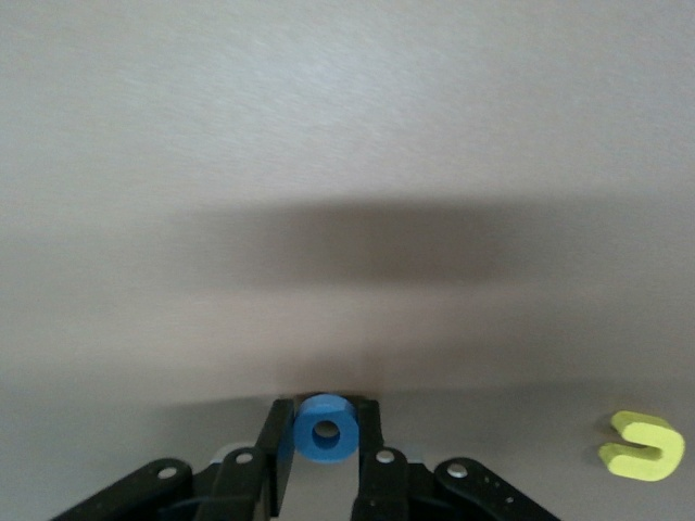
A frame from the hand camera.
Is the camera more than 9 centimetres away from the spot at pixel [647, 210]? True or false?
true
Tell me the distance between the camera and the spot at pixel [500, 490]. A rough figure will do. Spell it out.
ten centimetres
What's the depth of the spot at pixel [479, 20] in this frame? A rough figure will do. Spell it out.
thirteen centimetres
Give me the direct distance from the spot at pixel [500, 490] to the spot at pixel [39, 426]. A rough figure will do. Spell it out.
seventeen centimetres
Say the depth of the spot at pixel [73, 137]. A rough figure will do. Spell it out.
fourteen centimetres
